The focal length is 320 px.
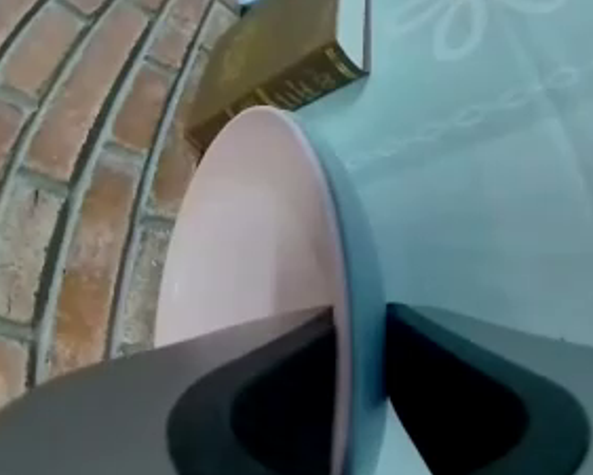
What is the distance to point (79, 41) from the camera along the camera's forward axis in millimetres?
301

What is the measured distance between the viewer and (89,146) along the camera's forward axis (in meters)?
0.311

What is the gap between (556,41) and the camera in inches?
4.97

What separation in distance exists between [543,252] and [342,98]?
199mm

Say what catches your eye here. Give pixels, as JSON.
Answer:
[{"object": "pink plate", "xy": [250, 248]}]

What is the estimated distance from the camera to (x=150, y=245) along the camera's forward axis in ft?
1.150

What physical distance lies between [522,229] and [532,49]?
11.5cm

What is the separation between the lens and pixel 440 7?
0.195 meters

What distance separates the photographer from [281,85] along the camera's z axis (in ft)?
0.861

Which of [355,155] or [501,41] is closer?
[501,41]

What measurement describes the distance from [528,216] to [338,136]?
0.520 ft

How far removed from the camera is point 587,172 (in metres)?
0.113

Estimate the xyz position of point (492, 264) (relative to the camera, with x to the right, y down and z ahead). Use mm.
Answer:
(97, 18, 145)

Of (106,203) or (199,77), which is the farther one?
(199,77)

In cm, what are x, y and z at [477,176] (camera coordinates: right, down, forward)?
(10.1, -3.1, 15.8)

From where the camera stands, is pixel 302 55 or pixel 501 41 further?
pixel 302 55

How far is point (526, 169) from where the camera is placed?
0.450 ft

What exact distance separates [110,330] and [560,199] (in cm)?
37.4
